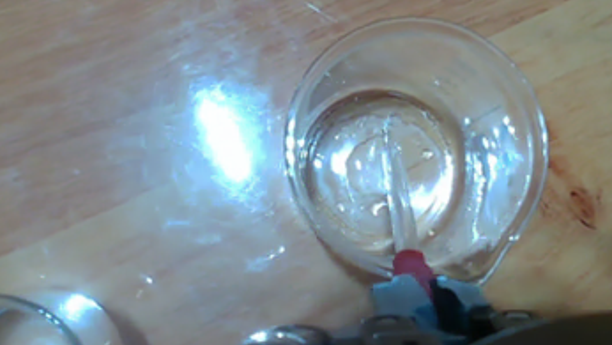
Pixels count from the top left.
Point (312, 57) is how far from the camera?
(A) 0.641 meters (B) 1.185 meters (C) 0.187 meters (D) 0.346 meters
(D) 0.346 meters
From the camera, how far is the shallow colourless liquid at (453, 179)?
(A) 0.036 meters (B) 0.342 meters (C) 0.076 meters (D) 0.162 meters
(B) 0.342 meters
From where this photo was taken, how far away is point (552, 227)?
(A) 0.079 meters (B) 0.346 meters (C) 0.166 meters (D) 0.722 meters
(B) 0.346 meters
Give an estimate of the distance between the dropper at (391, 193) and the shallow colourless liquid at (453, 179).
(A) 0.073 meters (B) 0.045 meters (C) 0.017 meters (D) 0.027 meters
(D) 0.027 meters
Camera distance of the dropper at (391, 193)?
(A) 1.369 meters (B) 0.681 meters (C) 0.338 meters
(C) 0.338 meters
Give the depth of point (508, 168) relative to the camera.
(A) 0.334 meters (B) 0.592 meters (C) 0.188 meters
(A) 0.334 meters
